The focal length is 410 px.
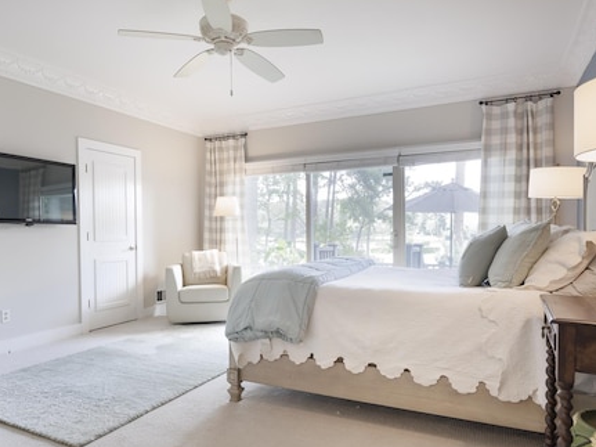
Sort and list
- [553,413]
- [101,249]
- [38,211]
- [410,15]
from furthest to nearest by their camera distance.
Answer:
1. [101,249]
2. [38,211]
3. [410,15]
4. [553,413]

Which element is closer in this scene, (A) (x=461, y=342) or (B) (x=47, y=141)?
(A) (x=461, y=342)

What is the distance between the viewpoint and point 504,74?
427 cm

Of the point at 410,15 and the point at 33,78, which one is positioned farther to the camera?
the point at 33,78

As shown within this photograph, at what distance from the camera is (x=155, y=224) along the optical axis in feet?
17.5

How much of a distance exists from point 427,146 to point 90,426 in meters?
4.15

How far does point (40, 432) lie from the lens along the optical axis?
2.07 meters

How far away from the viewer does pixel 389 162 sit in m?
4.90

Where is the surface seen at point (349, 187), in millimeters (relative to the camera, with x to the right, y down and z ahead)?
(636, -442, 5250)

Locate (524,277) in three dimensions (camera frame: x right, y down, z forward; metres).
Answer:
(1.16, 0.28, 2.14)

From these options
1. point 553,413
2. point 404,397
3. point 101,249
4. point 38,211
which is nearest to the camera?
point 553,413

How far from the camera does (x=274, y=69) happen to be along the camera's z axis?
3.22 meters

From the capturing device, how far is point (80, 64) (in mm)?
3912

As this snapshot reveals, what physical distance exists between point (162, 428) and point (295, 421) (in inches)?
28.9

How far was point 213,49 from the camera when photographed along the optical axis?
297 cm

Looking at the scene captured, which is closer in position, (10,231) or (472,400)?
(472,400)

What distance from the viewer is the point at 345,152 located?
5.15 metres

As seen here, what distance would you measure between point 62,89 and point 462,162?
4.26 metres

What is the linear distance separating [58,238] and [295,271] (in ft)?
9.47

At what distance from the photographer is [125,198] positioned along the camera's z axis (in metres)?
4.87

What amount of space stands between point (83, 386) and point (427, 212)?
12.6 feet

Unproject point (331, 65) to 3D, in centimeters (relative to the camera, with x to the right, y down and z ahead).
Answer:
(31, -148, 400)

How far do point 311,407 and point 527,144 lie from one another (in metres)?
3.46
